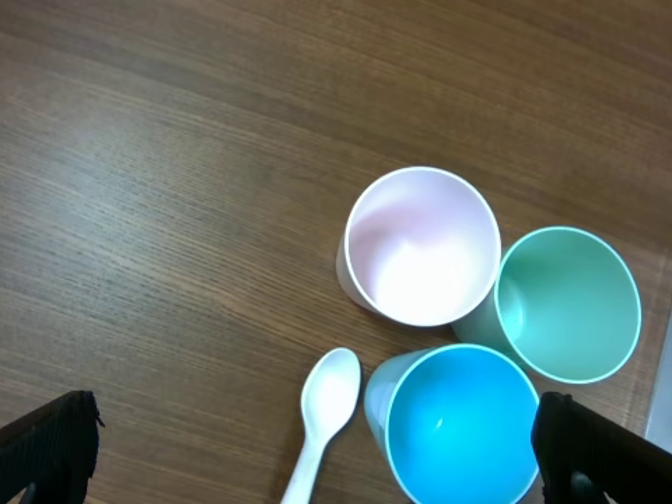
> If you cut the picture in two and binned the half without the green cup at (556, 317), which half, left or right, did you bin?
Left.
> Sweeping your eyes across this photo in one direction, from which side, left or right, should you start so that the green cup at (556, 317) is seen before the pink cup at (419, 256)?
Right.
